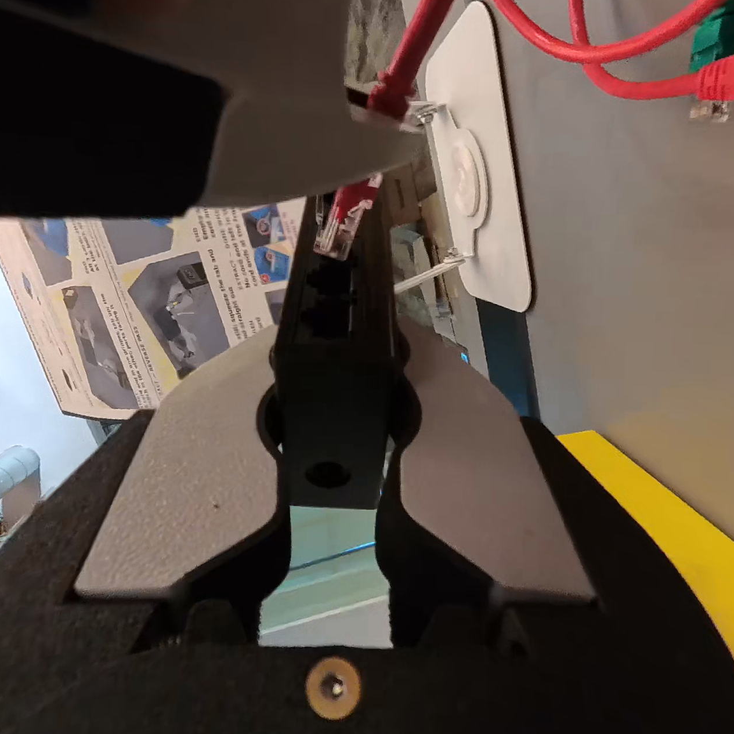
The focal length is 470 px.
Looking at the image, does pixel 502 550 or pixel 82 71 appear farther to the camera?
pixel 502 550

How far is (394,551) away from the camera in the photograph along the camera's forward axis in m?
0.07

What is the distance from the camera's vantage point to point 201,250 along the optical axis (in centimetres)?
36.5

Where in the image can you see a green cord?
[723, 32]

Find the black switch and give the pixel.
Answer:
(330, 407)

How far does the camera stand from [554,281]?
335mm

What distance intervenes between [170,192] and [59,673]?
5.7 centimetres

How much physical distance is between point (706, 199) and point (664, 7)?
78 millimetres

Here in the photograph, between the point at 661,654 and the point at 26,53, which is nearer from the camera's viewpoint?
the point at 26,53

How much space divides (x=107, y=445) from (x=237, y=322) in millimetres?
309

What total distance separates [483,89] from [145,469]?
0.37 m

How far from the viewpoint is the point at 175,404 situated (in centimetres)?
9.2

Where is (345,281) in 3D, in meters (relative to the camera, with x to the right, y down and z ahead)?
(-0.006, -0.020, 0.109)

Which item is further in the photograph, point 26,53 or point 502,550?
point 502,550

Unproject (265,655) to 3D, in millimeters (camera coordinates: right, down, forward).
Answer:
(-12, 32, 52)

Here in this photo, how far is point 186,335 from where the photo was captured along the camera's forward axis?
0.40 metres

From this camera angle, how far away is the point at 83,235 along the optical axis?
1.263ft

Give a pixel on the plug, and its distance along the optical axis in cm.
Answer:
(342, 225), 10.5 cm

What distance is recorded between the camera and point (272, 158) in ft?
0.20

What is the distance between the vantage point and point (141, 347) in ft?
1.35
